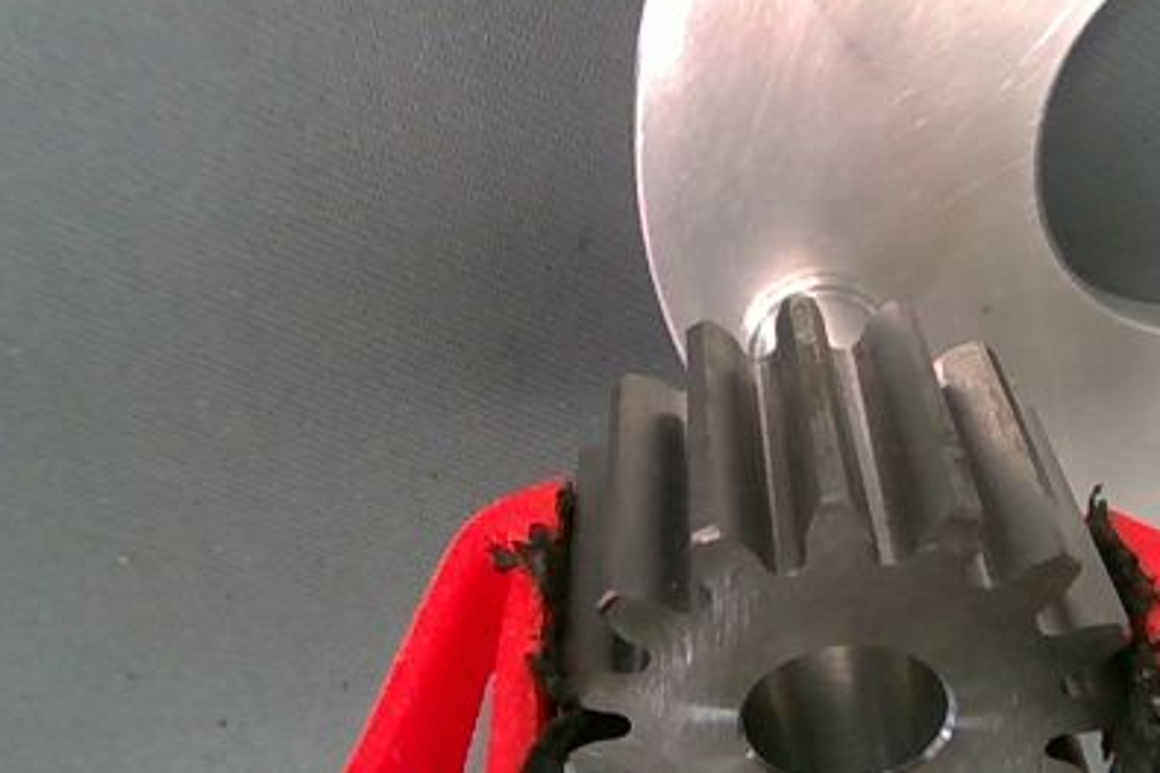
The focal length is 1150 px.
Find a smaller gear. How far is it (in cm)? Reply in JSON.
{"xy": [850, 621], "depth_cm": 7.7}
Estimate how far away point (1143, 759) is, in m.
0.078
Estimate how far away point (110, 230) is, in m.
0.128
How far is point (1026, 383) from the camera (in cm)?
14.3
